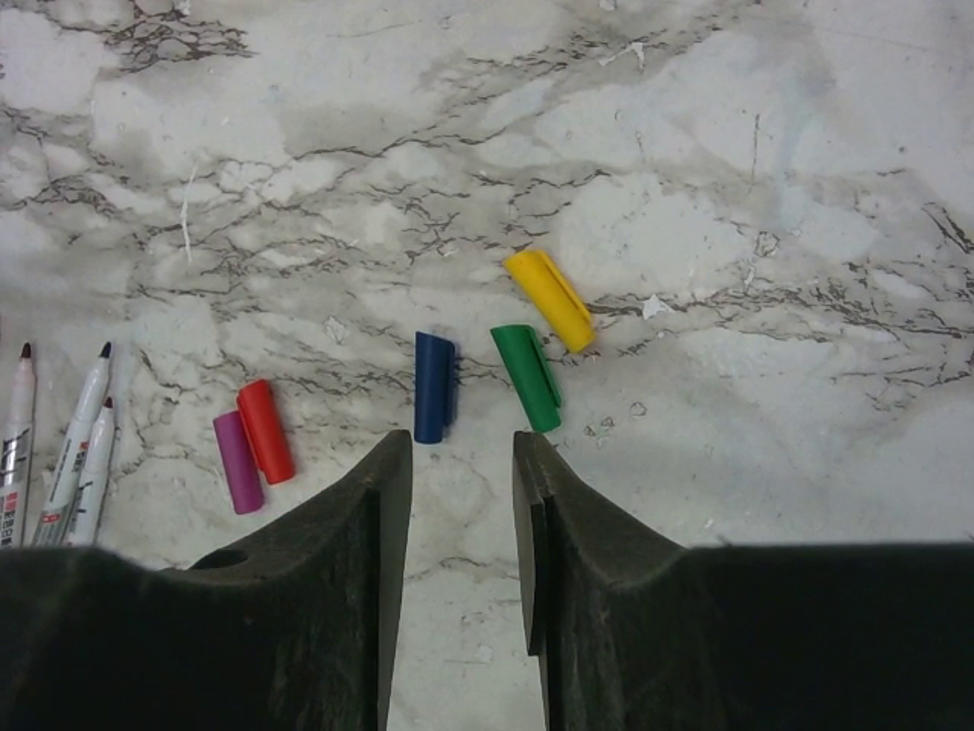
[request] If every pixel's y is replaced by the image height minus y, which side of the purple cap at 232,437 does the blue cap at 434,351 land on, left or right?
[reply] right
[request] Moving the red cap at 254,399 which way, right or left, would make it less off-centre in the picture?
[reply] right
[request] Panning which way, right or left, would be a mistake if you want the purple cap at 232,437 centred in the shot?
[reply] right
